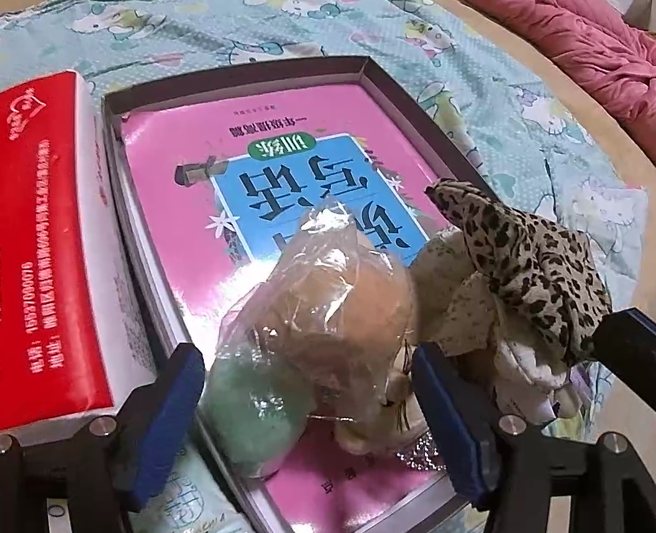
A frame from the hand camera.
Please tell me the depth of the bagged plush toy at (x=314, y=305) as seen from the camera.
approx. 4.5 in
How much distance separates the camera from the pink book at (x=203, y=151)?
approx. 9.3 in
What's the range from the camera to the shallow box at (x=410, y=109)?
approx. 11.3 in
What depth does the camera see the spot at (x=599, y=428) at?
approx. 8.8 in
